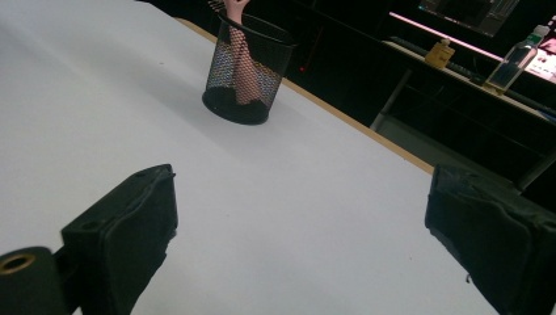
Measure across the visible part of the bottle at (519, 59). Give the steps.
True span ≈ 7.9 cm
Endpoints: (509, 51), (526, 65)
Span in pixels = √((526 - 509)² + (65 - 51)²) = 22 px
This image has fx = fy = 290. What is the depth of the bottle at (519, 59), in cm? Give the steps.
Depth = focal length × true span / span in pixels = 290 × 7.9 / 22 = 104.1 cm
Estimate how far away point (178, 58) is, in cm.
41.9
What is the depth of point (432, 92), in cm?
153.3
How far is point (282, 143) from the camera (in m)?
0.323
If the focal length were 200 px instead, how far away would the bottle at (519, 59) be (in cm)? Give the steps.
Depth = focal length × true span / span in pixels = 200 × 7.9 / 22 = 71.8 cm
